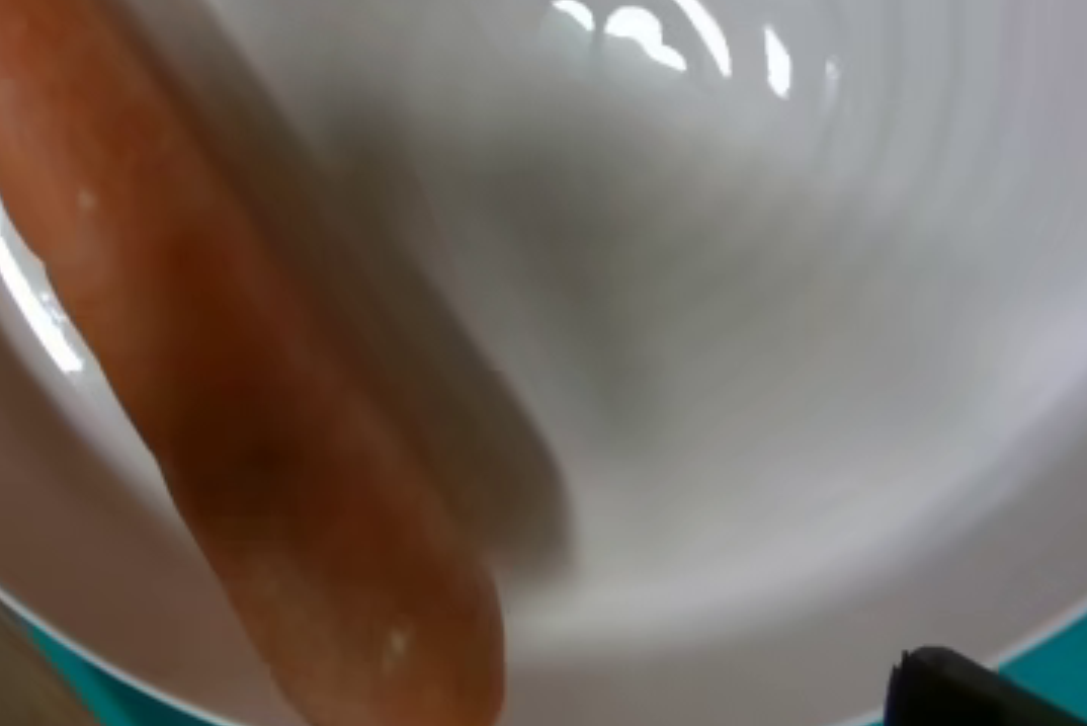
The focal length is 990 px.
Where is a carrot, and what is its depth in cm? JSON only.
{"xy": [305, 487], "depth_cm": 11.1}
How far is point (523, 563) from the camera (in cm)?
14.6
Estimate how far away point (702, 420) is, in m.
0.140
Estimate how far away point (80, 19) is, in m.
0.105
